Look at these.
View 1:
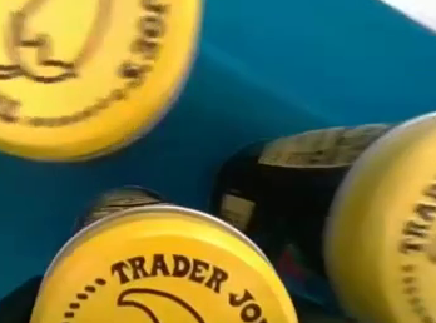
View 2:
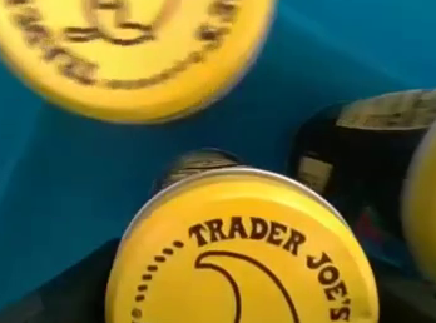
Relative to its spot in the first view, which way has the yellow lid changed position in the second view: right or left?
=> right
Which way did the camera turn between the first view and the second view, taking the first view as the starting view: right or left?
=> left
